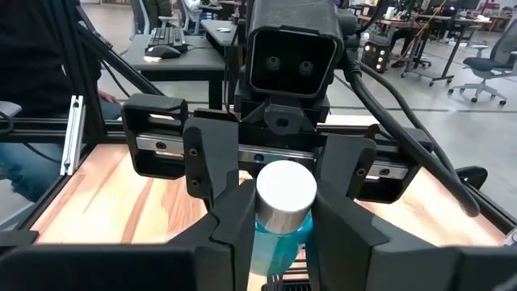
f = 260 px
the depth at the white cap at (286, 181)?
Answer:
9.6 centimetres.
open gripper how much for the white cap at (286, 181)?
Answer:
2.0 centimetres.
